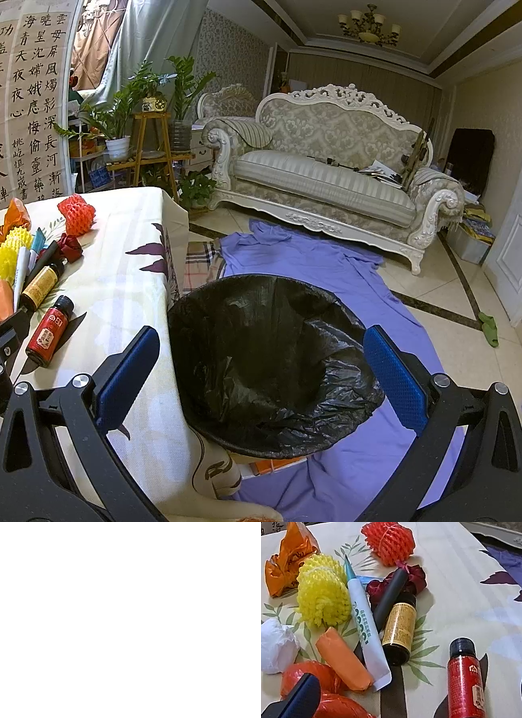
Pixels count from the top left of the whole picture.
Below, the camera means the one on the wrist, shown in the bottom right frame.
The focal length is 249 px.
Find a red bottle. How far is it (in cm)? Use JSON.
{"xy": [466, 691], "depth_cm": 14.6}
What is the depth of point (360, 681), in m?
0.158
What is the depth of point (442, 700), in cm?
16.5
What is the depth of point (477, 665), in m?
0.165
